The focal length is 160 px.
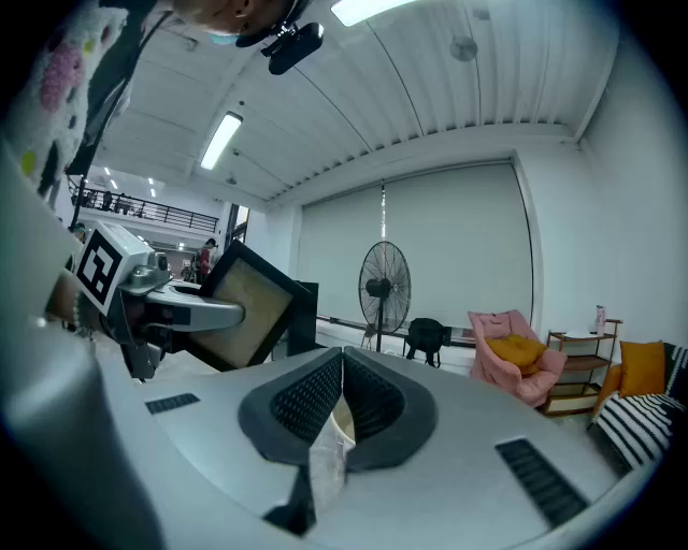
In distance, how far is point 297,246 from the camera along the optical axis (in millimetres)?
3164

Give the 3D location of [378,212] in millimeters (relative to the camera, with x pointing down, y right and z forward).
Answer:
(-839, 488, 2222)

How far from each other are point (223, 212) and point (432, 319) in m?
8.859

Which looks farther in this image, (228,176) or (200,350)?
(228,176)

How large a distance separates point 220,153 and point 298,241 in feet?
6.589

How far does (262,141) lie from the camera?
1753 millimetres

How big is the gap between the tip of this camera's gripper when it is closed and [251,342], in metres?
0.125

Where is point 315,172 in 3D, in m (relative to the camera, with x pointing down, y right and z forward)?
(-1.716, -0.504, 2.568)

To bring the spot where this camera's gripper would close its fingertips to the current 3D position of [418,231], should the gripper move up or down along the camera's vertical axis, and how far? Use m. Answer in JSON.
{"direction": "up", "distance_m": 0.542}

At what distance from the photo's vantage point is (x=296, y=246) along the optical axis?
3.144 meters

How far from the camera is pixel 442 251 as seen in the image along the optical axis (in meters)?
1.708

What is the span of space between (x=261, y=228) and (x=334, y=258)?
8.082 ft

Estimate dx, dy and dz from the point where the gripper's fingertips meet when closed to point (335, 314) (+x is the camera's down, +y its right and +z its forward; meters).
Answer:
(0.629, -0.129, 2.422)

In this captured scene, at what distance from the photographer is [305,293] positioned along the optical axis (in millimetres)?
188

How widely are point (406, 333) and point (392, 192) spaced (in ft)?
6.245

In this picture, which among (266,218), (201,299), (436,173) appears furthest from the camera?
(266,218)

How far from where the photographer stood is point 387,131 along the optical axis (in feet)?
5.376

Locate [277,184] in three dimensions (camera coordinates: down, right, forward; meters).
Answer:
(-1.728, -1.324, 2.896)

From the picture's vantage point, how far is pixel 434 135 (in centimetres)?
151.1

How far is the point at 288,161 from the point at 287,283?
2841 millimetres

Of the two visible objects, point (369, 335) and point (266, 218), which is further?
point (266, 218)

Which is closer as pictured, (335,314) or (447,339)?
(447,339)

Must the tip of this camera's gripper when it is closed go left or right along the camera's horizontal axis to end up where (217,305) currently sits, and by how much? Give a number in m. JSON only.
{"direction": "left", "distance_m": 0.121}

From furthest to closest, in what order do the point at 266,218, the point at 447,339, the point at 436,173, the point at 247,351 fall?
1. the point at 266,218
2. the point at 436,173
3. the point at 447,339
4. the point at 247,351

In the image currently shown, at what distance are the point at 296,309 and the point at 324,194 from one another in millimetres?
2988

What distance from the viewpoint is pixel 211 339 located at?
0.495 ft

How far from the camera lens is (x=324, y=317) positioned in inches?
106.11
